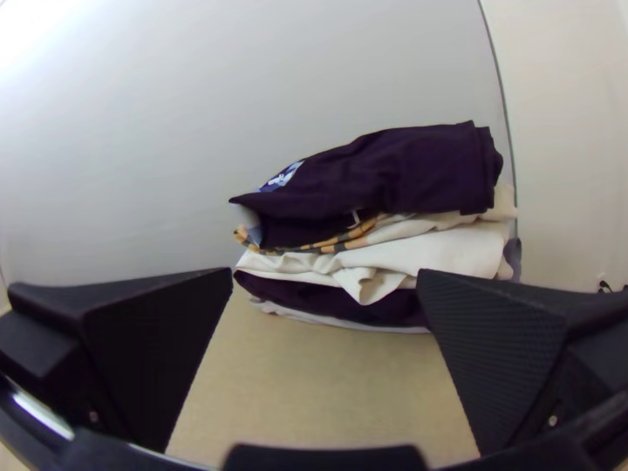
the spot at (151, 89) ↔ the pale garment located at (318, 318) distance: 638 millimetres
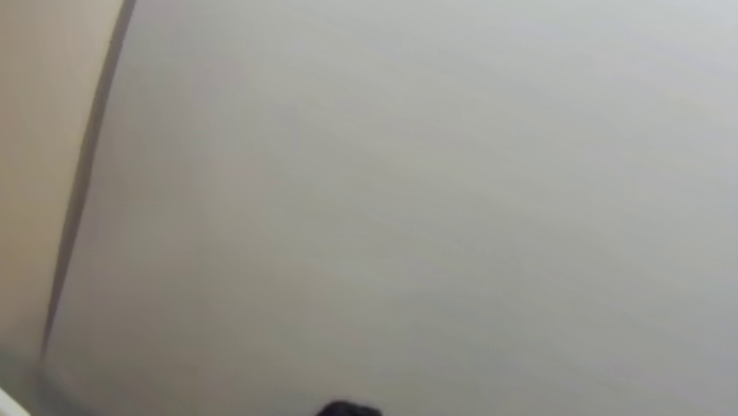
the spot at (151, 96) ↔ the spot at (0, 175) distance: 348 millimetres
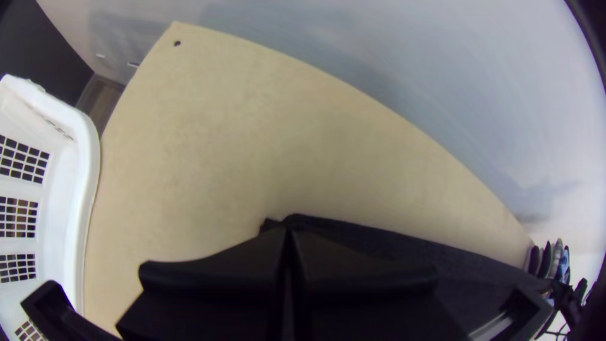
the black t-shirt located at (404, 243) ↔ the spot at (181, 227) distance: 197 millimetres
